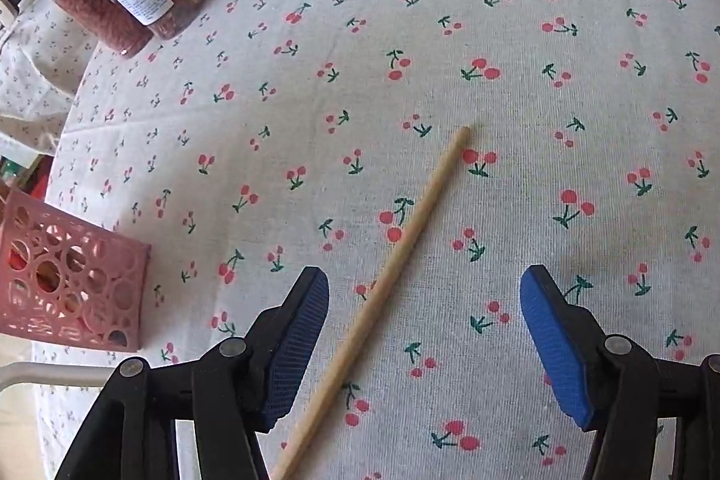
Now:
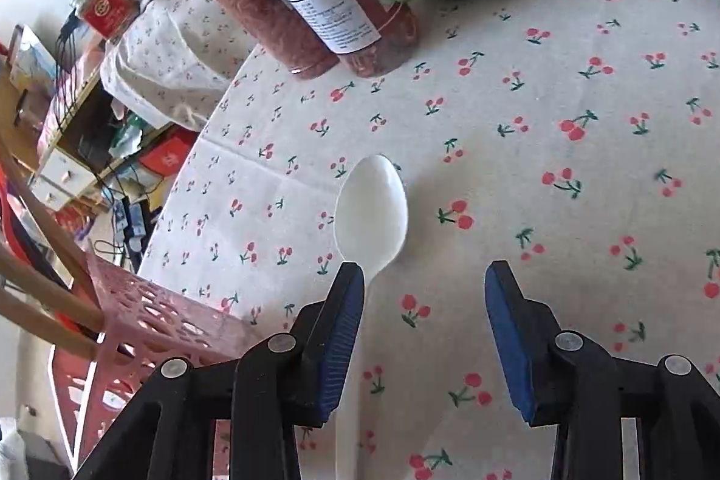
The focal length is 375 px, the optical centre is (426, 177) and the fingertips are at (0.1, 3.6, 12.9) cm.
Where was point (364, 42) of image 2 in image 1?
[162, 10]
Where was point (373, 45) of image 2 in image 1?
[170, 11]
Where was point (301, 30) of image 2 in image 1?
[121, 16]
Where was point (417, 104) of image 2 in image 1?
[201, 41]
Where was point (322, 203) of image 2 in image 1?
[147, 127]
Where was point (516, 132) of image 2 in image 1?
[259, 32]
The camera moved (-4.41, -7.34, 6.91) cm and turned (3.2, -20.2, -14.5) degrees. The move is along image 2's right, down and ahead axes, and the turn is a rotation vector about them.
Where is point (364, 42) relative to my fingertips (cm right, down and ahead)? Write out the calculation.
Match in image 1: (162, 10)
Lens distortion: too large to triangulate
Depth ~ 20.5 cm
Right of the camera ~ -3.6 cm
Down from the camera ~ -7.8 cm
Offset = (right, down, depth) - fingertips = (-3.6, -7.8, 20.5) - (0.1, 3.6, 12.9) = (-3.7, -11.4, 7.6) cm
Between the fingers? no
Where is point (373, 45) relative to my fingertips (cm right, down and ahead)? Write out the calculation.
Match in image 1: (170, 11)
Lens distortion: too large to triangulate
Depth ~ 20.9 cm
Right of the camera ~ -3.1 cm
Down from the camera ~ -7.7 cm
Offset = (right, down, depth) - fingertips = (-3.1, -7.7, 20.9) - (0.1, 3.6, 12.9) = (-3.2, -11.3, 8.0) cm
Between the fingers? no
